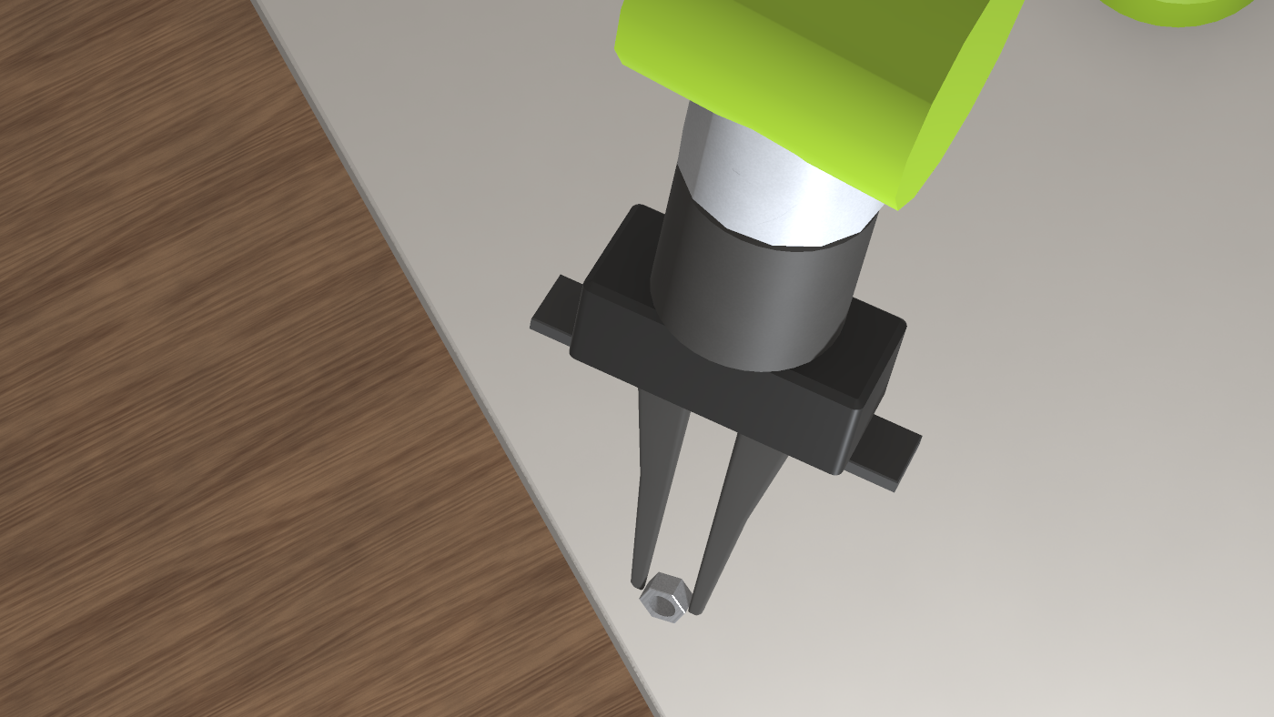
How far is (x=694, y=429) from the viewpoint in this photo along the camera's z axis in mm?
1541

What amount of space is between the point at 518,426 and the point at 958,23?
67.1 cm

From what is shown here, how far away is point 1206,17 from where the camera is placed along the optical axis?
1594 millimetres

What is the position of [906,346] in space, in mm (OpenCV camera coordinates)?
(129, -6, 1553)

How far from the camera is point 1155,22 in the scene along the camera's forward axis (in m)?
1.599

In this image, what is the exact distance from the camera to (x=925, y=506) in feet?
5.010

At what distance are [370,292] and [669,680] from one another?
2.539 feet

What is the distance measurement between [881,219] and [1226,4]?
200 millimetres

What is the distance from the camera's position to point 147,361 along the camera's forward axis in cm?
221.0

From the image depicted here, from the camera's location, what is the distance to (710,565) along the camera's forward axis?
3.778ft

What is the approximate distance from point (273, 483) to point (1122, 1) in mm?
804

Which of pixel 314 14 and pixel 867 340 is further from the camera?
pixel 314 14

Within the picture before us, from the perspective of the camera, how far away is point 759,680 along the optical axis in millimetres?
1501

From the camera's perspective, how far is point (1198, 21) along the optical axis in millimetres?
1596

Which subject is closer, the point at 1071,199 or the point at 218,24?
the point at 1071,199

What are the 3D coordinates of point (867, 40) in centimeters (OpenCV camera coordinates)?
(6.4, -8.9, 90.4)

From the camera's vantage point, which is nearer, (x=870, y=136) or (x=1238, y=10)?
(x=870, y=136)

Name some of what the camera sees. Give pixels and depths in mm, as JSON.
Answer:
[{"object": "nut", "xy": [666, 597], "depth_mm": 1172}]
